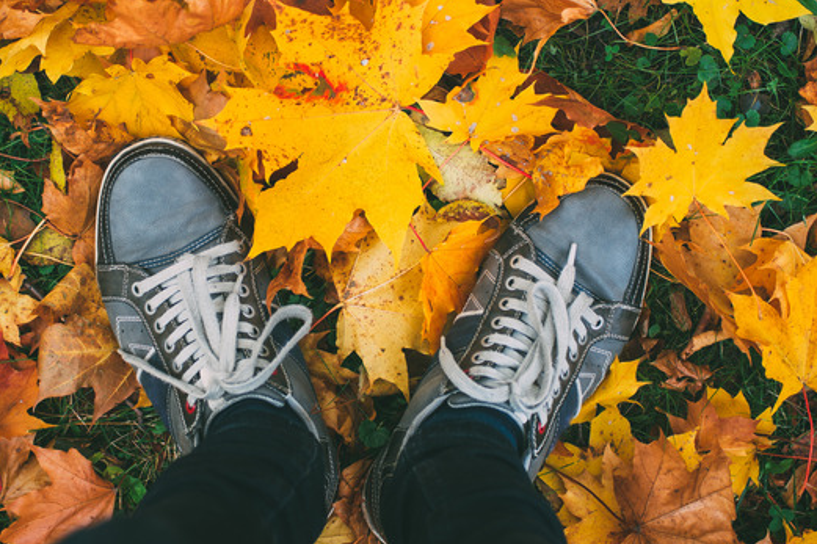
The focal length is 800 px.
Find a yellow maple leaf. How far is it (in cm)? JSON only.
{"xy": [345, 112], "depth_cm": 47.6}
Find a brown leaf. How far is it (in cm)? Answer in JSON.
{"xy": [681, 530], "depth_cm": 52.4}
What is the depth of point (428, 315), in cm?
55.4
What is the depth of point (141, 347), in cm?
59.2
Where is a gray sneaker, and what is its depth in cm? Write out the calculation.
Location: (195, 298)
Opposite edges: (123, 151), (326, 502)
Size in the image = sqrt((326 - 123)**2 + (502 - 151)**2) = 405 px
Physical size ~ 29.7 cm
Depth = focal length * physical size / size in the image = 800 * 29.7 / 405 = 58.7 cm
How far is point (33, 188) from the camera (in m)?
0.60
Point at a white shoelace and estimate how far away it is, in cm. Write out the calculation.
Location: (214, 326)
Opposite edges: (162, 270), (264, 383)
Size in the image = sqrt((264 - 162)**2 + (383 - 270)**2) = 152 px
Physical size ~ 11.0 cm
Depth = focal length * physical size / size in the image = 800 * 11.0 / 152 = 57.9 cm
